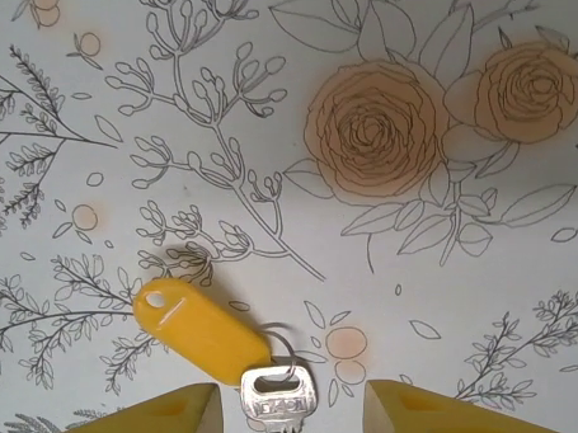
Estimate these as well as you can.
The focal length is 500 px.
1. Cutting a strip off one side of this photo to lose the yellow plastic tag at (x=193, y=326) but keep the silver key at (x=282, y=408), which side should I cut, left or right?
left
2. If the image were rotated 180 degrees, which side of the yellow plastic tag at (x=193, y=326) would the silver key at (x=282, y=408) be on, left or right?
left
